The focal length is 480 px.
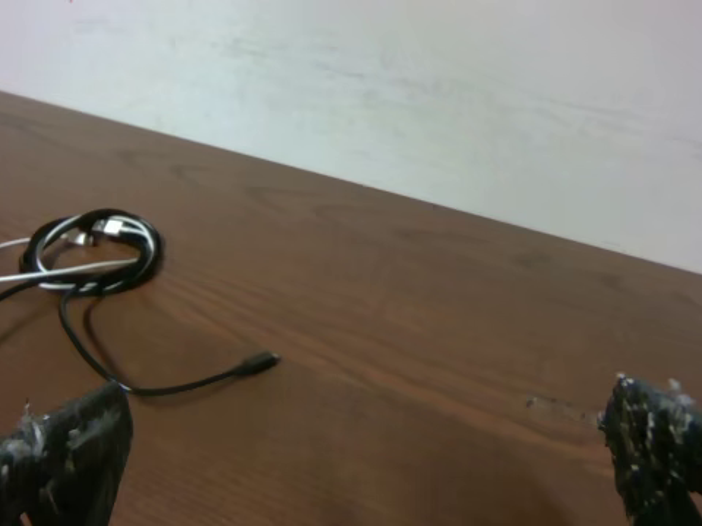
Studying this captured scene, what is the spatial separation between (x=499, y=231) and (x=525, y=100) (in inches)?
6.15

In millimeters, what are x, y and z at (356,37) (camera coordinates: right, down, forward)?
(6, -273, 569)

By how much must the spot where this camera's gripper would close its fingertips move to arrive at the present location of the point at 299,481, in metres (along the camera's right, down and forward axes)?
(-0.031, 0.090, 0.175)

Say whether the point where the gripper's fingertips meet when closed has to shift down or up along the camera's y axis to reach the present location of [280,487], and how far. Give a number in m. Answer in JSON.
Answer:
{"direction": "down", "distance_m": 0.091}

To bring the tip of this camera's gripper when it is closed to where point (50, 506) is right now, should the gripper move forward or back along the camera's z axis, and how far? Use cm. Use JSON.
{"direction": "back", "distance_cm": 2.2}

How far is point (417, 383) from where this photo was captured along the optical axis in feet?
1.138

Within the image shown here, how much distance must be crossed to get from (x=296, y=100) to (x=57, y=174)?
306 millimetres

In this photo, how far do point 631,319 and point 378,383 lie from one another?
0.915 feet

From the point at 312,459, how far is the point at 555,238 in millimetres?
435

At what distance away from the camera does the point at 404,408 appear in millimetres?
326

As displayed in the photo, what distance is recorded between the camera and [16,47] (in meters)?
0.760

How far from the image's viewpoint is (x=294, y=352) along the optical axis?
0.358 m

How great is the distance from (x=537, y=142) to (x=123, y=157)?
0.529 meters

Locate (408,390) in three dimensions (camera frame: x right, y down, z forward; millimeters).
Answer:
(42, 92, 340)

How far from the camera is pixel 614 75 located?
49.3 centimetres

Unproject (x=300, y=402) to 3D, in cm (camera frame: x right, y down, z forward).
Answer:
(-3.4, 9.4, 31.9)

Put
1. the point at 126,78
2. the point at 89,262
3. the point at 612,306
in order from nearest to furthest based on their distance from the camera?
the point at 89,262 < the point at 612,306 < the point at 126,78

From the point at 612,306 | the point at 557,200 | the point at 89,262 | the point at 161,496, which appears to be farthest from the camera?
the point at 557,200

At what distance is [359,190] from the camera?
638mm

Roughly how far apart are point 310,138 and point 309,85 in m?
0.069

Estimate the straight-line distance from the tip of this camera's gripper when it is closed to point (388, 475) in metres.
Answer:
0.207

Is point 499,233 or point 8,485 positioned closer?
point 8,485

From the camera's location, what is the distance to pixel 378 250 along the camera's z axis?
1.668ft

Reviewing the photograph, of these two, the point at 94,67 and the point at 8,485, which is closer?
the point at 8,485

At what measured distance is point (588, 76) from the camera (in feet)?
1.649

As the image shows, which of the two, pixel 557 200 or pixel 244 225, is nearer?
pixel 244 225

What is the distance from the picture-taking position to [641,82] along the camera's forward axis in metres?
0.488
